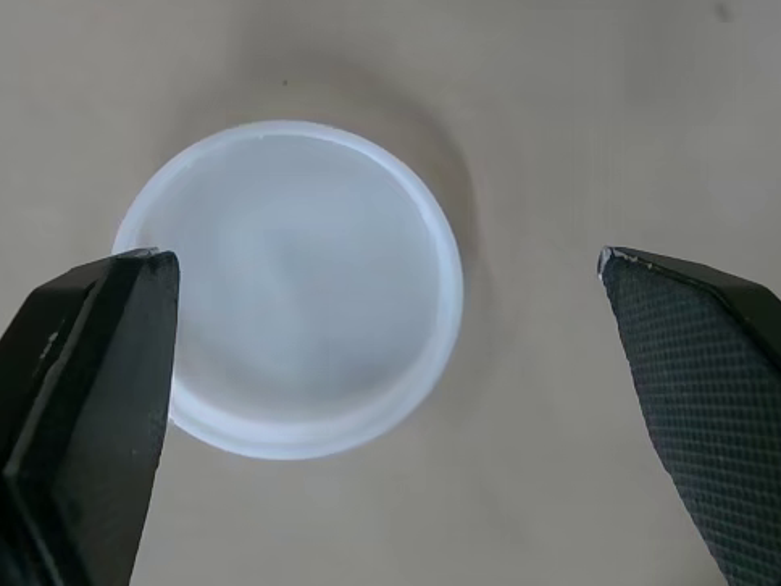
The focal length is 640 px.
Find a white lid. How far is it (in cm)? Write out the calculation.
Position in the image: (297, 317)
Opposite edges: (243, 125), (353, 447)
Apparent span = √((353 - 243)² + (447 - 125)²) = 340 px
Actual span ≈ 6.2 cm
Distance from the camera = focal length · actual span / apparent span = 640 · 6.2 / 340 = 11.7 cm
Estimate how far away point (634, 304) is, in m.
0.092
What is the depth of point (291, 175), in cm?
11.4
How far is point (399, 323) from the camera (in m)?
0.118
